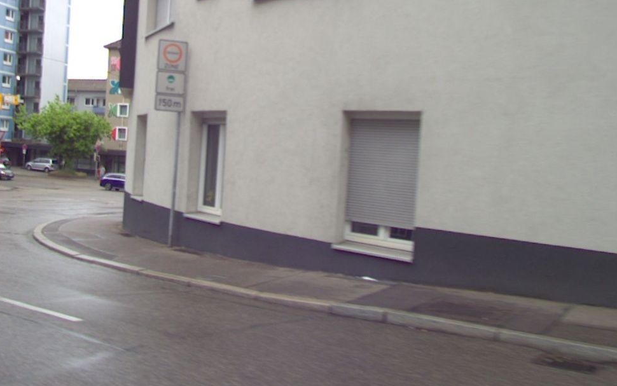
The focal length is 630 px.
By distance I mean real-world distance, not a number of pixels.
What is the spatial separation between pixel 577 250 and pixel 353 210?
10.1ft

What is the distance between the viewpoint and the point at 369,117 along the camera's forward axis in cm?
972

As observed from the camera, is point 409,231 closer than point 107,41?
Yes

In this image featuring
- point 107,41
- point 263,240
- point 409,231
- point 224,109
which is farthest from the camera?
point 107,41

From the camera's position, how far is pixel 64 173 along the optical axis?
66430 millimetres

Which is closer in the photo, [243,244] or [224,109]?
[243,244]

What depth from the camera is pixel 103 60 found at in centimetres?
7301

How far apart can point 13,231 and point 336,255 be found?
9.63 meters

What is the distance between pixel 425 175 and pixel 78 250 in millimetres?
6615

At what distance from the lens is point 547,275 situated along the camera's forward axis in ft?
27.0

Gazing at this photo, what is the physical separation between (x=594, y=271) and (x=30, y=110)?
221 ft

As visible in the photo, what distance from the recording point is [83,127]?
65.9 meters

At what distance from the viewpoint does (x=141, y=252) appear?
11.3m

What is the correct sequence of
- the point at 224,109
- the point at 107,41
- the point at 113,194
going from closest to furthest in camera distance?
the point at 224,109
the point at 113,194
the point at 107,41

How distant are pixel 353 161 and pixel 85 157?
230 ft

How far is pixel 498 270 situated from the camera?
845 cm

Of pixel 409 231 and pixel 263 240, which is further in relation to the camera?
pixel 263 240

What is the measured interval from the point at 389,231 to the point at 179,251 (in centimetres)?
413

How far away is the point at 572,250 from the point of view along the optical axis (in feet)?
26.4

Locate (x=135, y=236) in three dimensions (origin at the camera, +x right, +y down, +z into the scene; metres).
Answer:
(-3.91, 0.98, 14.06)

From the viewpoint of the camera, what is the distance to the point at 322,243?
391 inches

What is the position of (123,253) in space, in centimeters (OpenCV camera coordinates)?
(-341, 110, 1144)

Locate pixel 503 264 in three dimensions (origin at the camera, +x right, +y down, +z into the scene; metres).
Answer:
(2.37, 0.85, 8.47)
